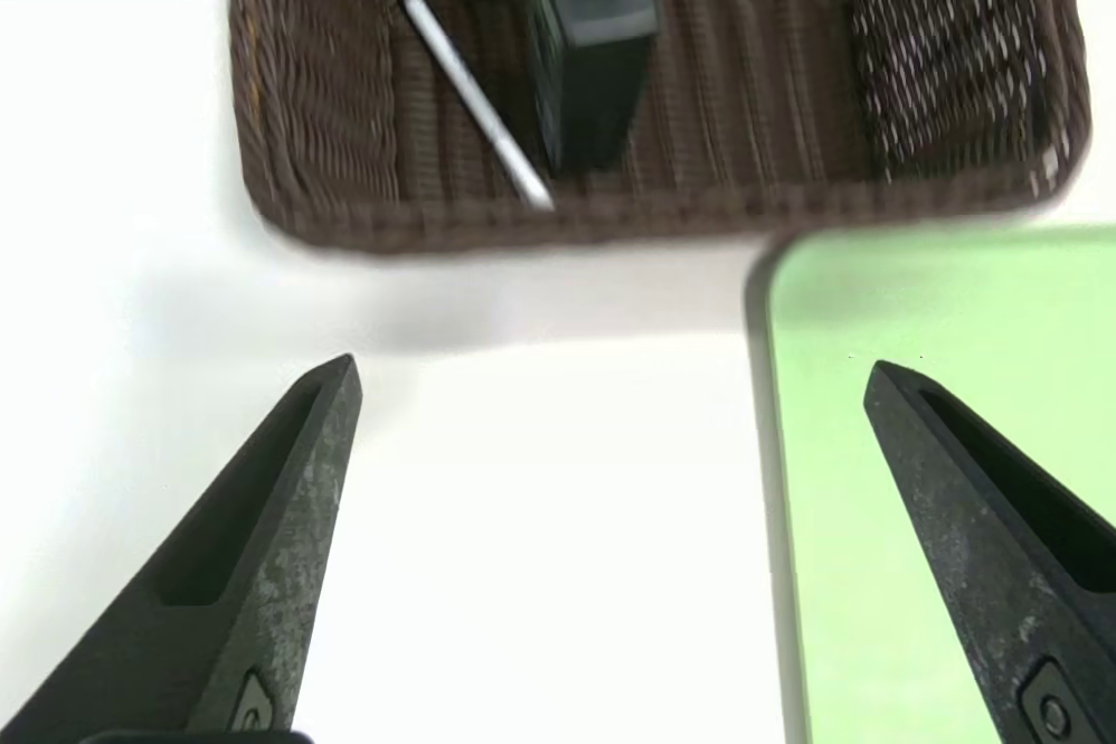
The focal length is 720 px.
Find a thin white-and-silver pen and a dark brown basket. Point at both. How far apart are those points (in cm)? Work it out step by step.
Thin white-and-silver pen: at (480, 105), depth ≈ 35.0 cm
Dark brown basket: at (629, 214), depth ≈ 24.8 cm
Gap across the image ≈ 10.2 cm
Depth gap = 35.0 - 24.8 = 10.2 cm
Straight-line distance = √(gap across the image² + depth gap²) = √(10.2² + 10.2²) = 14.4 cm
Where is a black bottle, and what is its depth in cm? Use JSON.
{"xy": [589, 79], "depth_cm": 26.3}
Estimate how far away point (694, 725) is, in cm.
30.5
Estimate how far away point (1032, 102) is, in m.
0.256
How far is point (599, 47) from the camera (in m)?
0.246
